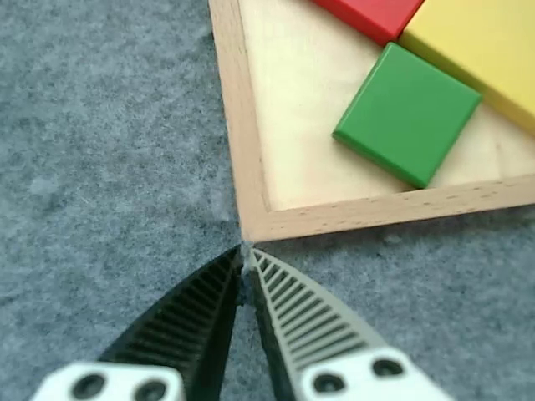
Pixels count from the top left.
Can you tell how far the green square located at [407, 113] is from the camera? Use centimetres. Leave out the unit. 11.9
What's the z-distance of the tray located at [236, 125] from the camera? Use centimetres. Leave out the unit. 12.9
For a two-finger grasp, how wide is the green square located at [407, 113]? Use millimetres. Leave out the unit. 34
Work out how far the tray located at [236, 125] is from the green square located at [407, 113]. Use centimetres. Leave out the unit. 5.6
